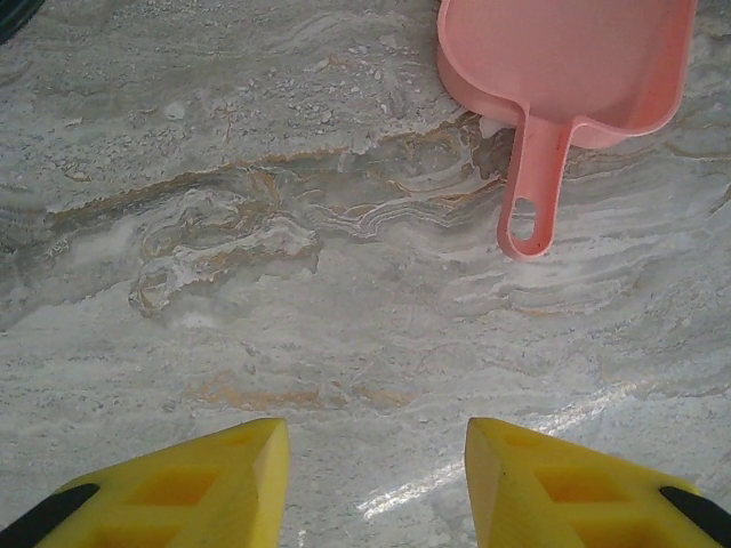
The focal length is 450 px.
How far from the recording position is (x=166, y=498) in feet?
0.22

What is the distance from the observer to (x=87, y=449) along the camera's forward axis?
0.24 metres

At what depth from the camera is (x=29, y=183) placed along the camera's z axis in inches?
9.34

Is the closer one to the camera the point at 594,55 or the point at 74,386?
the point at 74,386

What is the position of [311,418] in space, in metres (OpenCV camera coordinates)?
(-0.033, 0.079, 0.246)

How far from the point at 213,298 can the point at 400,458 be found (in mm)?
136

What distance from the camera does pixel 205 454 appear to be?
7.3 cm

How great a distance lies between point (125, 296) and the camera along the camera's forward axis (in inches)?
9.44

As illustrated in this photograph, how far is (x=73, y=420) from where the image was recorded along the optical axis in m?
0.24

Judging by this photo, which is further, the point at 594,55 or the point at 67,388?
the point at 594,55

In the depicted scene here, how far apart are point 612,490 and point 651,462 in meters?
0.25

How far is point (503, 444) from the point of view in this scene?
73 millimetres

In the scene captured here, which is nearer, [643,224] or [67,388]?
[67,388]

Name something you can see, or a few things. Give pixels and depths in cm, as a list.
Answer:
- pink dustpan [571,63]: 26.3 cm

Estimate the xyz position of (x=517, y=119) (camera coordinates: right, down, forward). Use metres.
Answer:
(0.077, -0.081, 0.233)

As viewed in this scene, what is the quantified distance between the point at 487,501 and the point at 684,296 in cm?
25.3

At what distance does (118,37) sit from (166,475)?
261 mm

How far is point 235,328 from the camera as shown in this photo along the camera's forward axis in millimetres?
244
